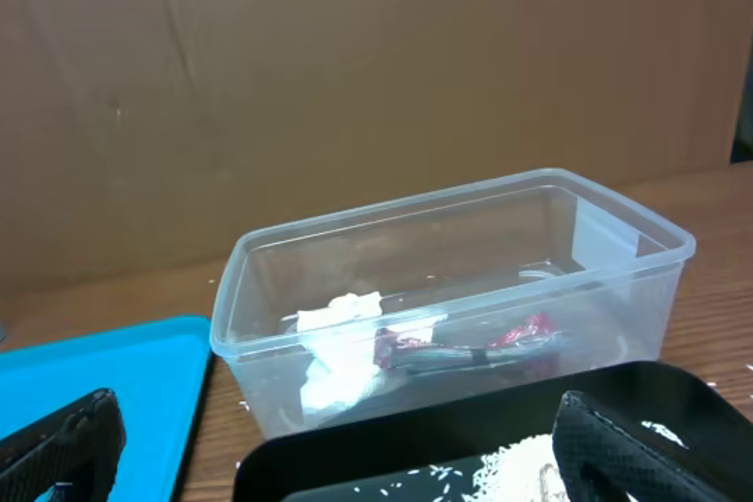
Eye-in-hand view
Operator: Measure how far the black tray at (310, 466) is from the gripper's fingertips. [inches] No need to be exact. Number only.
Robot: 8
